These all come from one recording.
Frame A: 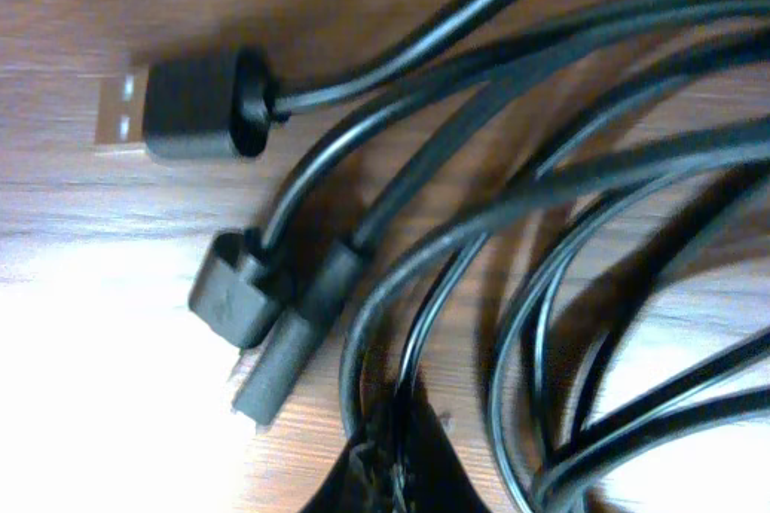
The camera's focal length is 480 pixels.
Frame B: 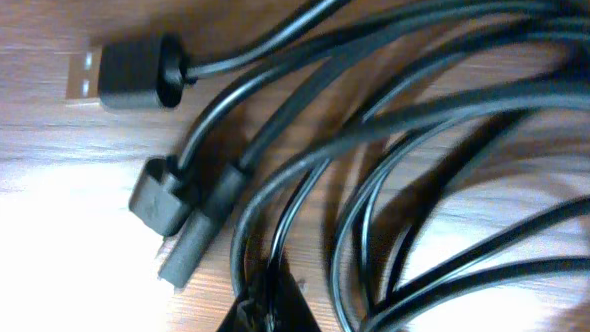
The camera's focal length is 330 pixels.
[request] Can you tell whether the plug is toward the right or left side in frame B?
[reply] left
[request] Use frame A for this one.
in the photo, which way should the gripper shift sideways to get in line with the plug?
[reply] left
